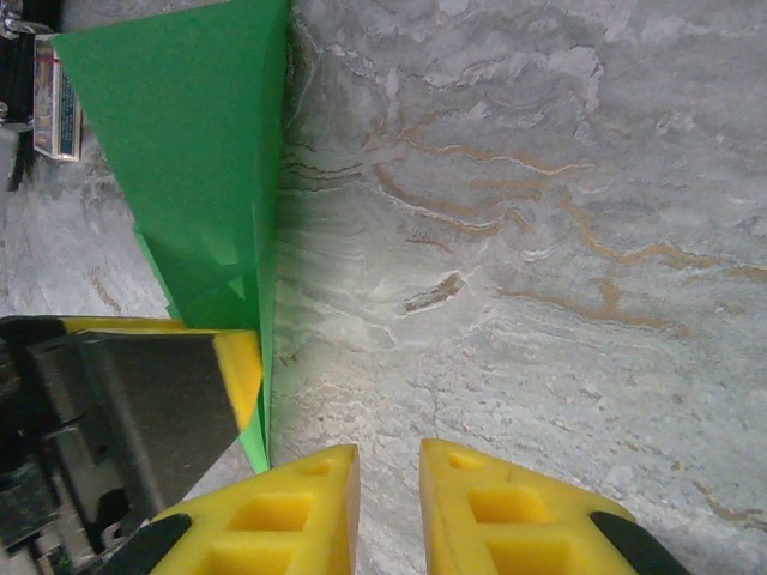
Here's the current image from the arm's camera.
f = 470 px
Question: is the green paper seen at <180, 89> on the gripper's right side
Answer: no

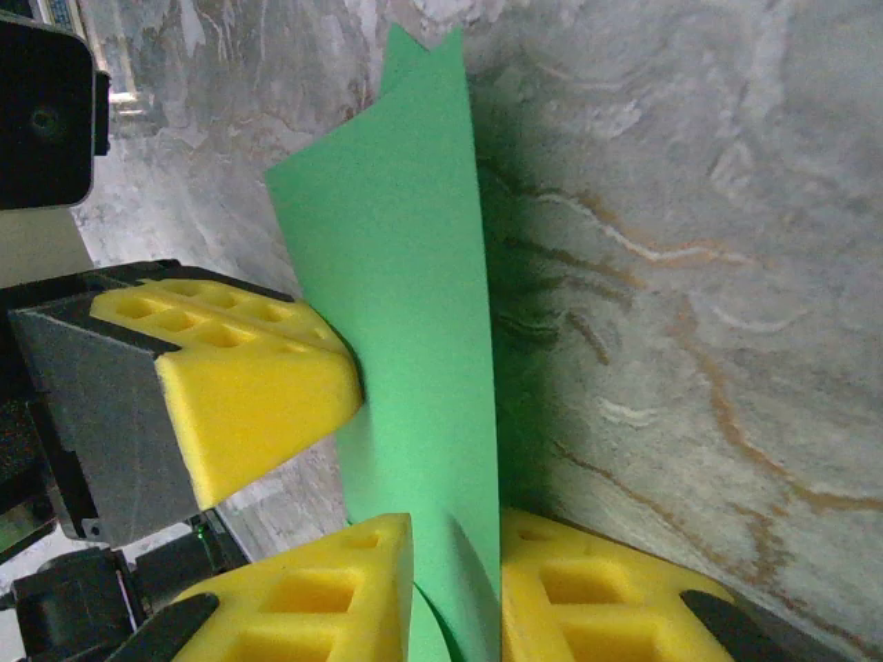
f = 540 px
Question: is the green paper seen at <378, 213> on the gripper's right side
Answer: no

